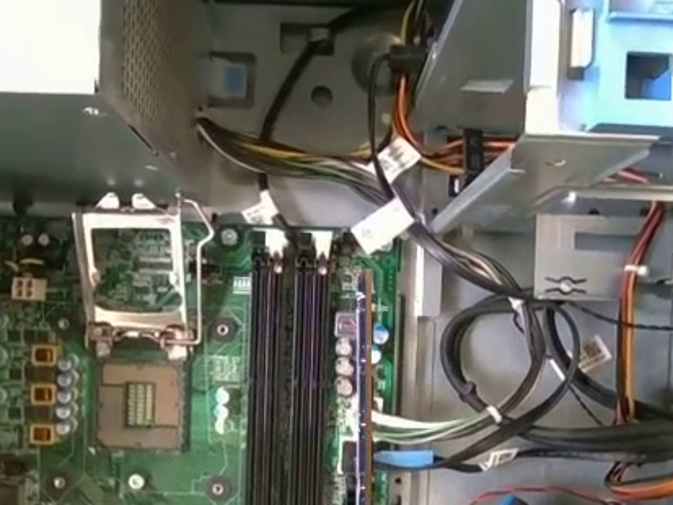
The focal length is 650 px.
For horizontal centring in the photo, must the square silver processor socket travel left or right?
right

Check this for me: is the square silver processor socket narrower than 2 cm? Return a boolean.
False

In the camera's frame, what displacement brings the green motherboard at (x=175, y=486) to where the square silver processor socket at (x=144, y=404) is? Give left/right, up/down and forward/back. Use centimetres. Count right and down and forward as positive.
-1.4, -3.9, -0.2

